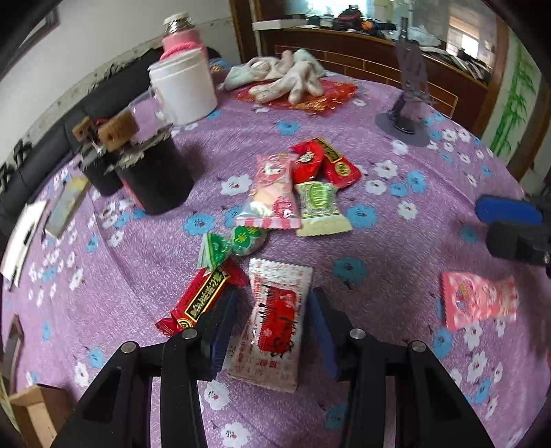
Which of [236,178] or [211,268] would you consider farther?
[236,178]

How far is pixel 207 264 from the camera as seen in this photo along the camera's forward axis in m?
0.12

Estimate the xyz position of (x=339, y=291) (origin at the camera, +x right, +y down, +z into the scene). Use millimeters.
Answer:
(42, 34, 125)

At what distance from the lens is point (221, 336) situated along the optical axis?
8.2 cm

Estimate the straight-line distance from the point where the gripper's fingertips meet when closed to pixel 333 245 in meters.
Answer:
0.05

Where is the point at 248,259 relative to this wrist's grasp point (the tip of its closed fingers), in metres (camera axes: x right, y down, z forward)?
(-0.015, -0.020, 0.010)

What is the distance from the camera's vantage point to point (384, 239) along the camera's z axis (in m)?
0.14

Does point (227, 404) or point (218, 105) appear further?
point (218, 105)

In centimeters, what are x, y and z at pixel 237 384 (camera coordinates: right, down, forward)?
(-2.1, 8.6, 10.1)

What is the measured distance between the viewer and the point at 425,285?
4.62 inches

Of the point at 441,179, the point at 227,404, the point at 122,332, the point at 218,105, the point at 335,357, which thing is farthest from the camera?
the point at 218,105

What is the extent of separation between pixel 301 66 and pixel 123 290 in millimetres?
349

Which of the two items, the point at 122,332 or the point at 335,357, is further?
the point at 122,332

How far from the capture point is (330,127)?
0.19m

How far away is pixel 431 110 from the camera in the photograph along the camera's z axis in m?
0.21

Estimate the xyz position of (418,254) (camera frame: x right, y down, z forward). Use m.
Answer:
(0.108, 0.013, 0.130)

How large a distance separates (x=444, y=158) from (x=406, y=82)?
10.1cm

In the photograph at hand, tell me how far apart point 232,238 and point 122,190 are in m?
0.18

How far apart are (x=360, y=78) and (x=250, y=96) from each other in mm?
733

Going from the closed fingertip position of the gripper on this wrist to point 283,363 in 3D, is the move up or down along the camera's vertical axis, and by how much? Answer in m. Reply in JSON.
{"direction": "down", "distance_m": 0.032}

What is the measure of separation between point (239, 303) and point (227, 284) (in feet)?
0.05

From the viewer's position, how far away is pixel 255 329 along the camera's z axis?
0.342ft

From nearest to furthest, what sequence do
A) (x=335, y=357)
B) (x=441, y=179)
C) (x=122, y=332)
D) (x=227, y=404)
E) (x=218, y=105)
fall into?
(x=335, y=357) → (x=227, y=404) → (x=122, y=332) → (x=441, y=179) → (x=218, y=105)

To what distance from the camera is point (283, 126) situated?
19.2 cm

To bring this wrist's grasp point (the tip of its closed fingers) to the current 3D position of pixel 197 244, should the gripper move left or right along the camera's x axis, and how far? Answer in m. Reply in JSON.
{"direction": "left", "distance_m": 0.055}

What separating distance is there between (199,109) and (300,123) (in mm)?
158

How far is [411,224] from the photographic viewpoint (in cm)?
14.3
